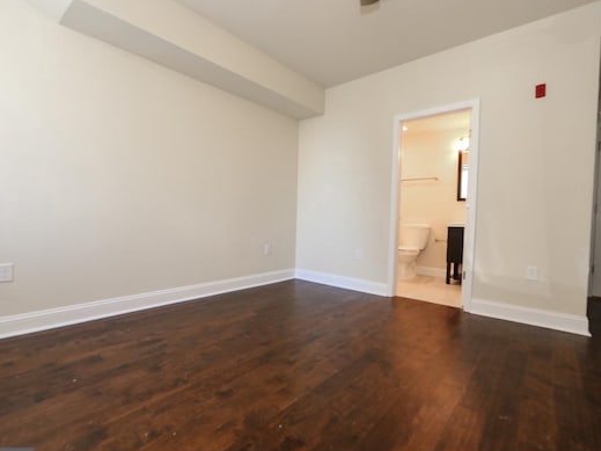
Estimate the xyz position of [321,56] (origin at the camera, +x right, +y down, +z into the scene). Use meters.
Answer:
(0.23, -1.72, 2.95)

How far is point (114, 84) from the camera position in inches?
97.1

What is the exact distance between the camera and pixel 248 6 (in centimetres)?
231

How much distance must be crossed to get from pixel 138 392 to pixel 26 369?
0.73m

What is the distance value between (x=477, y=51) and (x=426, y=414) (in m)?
2.91

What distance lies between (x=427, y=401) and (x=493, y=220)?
1799 mm

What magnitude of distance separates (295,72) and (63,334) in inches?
124

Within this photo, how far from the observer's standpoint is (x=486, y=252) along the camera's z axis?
2.46m

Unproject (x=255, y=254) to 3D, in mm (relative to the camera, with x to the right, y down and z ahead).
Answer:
(-524, 349, 3568)

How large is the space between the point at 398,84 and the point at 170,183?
8.28ft

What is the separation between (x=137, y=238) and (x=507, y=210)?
3.22 m

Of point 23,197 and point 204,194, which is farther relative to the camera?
point 204,194

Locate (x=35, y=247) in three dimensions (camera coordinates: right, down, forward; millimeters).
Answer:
(-1832, 153, 2195)

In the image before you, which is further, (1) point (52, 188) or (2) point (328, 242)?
(2) point (328, 242)

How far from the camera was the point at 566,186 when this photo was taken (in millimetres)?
2095

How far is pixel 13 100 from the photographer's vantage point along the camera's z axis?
2086 mm

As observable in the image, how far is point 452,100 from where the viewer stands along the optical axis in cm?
265

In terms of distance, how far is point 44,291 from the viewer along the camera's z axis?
2.23 metres

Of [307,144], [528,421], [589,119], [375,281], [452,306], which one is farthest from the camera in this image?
[307,144]

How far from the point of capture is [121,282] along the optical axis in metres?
2.58

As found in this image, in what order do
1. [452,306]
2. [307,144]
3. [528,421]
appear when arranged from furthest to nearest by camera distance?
[307,144] > [452,306] > [528,421]

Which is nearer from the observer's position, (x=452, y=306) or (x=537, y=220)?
(x=537, y=220)

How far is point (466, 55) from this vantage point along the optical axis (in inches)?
101
